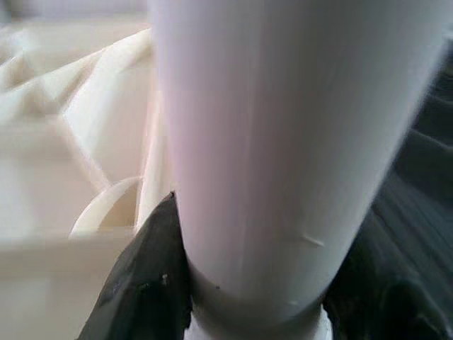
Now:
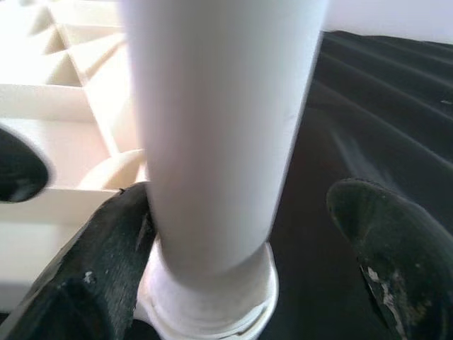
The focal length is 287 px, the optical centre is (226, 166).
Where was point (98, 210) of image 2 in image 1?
on the gripper
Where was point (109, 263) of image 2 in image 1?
on the gripper
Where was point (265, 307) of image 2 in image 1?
out of view
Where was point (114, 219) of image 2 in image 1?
on the gripper
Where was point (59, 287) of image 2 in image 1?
on the gripper
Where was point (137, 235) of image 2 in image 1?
on the gripper
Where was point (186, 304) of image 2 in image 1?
out of view
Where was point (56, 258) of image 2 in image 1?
on the gripper
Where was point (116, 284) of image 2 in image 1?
on the gripper
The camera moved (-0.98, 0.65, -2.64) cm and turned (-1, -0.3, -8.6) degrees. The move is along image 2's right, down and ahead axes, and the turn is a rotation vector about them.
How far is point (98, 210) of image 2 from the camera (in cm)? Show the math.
Match in image 1: it moves with the camera, so can't triangulate
Estimated depth ≈ 7.4 cm
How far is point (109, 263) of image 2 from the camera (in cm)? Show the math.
Match in image 1: it moves with the camera, so can't triangulate
Estimated depth ≈ 6.3 cm
